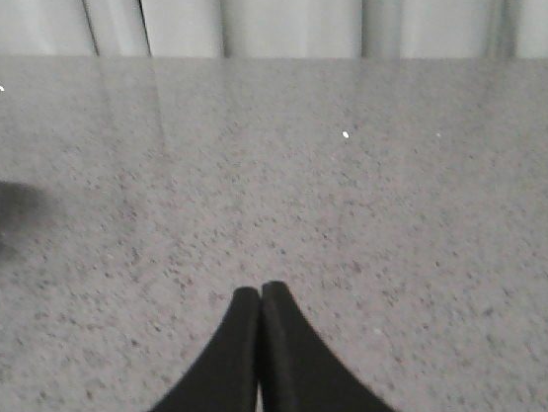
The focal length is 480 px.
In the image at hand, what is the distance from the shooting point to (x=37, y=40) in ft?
2.06

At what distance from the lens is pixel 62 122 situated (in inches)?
17.30

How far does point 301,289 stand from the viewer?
0.823 feet

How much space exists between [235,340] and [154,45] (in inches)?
22.37

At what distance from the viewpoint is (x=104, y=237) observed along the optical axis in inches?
11.54

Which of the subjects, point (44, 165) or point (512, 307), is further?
point (44, 165)

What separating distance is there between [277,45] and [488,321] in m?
0.43

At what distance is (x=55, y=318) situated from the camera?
0.24m

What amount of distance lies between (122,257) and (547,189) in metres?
0.27

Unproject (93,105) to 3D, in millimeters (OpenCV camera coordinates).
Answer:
(-178, -99, 471)

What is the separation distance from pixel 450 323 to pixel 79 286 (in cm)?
18.8

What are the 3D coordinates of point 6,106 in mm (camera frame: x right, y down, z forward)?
(-266, -99, 475)

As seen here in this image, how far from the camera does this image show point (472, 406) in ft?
0.64

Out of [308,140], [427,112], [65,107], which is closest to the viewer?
[308,140]

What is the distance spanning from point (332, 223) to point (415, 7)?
0.34 meters

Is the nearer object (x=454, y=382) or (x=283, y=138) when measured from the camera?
(x=454, y=382)

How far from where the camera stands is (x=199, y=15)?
0.56 m

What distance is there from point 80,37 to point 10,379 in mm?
511

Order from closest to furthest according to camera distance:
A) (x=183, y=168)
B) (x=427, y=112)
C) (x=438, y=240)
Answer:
(x=438, y=240)
(x=183, y=168)
(x=427, y=112)

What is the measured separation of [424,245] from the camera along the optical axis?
0.905 ft

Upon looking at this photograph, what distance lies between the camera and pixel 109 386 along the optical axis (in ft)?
0.68

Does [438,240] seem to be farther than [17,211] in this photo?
No

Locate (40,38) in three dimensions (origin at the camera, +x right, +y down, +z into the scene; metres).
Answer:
(-0.306, -0.220, 0.625)
